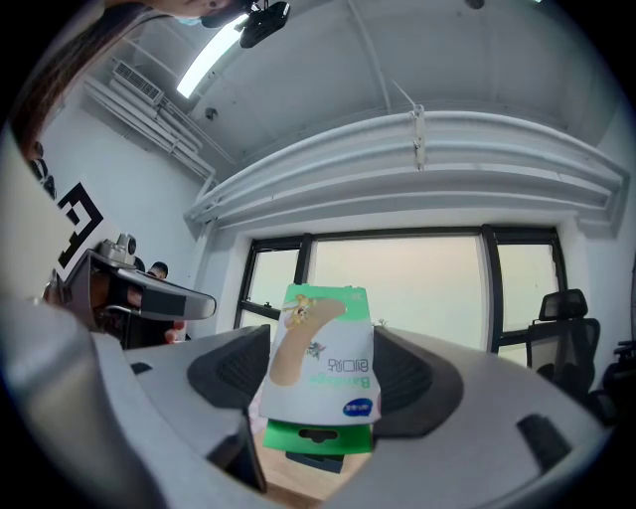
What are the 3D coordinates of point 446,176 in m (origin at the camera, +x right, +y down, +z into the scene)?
(0.915, -0.551, 0.821)

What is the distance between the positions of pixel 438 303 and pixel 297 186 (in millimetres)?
1466

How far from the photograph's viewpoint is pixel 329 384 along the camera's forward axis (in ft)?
0.238

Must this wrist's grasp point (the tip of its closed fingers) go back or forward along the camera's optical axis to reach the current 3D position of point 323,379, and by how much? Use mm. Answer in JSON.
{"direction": "back", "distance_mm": 32}

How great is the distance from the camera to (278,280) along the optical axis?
1.710m

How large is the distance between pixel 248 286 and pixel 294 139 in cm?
216.5

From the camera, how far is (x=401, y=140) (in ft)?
2.278

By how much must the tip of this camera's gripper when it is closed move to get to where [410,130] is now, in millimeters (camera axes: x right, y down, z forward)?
(489, -701, 484)

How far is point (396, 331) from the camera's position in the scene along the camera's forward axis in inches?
2.99

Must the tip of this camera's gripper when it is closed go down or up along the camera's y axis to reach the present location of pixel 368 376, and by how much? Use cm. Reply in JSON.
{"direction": "down", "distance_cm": 2.2}

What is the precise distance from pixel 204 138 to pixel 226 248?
6.311ft

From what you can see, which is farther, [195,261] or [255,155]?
[255,155]

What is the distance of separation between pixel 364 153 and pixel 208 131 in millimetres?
2689

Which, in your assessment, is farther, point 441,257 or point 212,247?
point 212,247

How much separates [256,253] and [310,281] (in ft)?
3.177

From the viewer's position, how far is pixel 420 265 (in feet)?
3.582

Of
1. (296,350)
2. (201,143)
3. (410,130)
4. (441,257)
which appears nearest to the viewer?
(296,350)

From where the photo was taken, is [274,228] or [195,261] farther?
[195,261]

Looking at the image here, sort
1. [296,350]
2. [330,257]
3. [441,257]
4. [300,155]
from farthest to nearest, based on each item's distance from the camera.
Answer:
[330,257] > [441,257] > [300,155] > [296,350]

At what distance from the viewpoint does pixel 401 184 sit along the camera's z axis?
1008 millimetres

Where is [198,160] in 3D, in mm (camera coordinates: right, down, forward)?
(-1926, -1455, 1749)

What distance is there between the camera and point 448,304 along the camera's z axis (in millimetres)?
898

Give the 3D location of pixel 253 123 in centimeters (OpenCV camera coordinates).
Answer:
(-98.9, -192.4, 171.4)

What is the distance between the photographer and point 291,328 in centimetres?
9.5

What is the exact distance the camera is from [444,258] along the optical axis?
3.315ft

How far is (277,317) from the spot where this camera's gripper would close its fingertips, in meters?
1.619

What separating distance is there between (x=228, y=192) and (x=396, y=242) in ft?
5.641
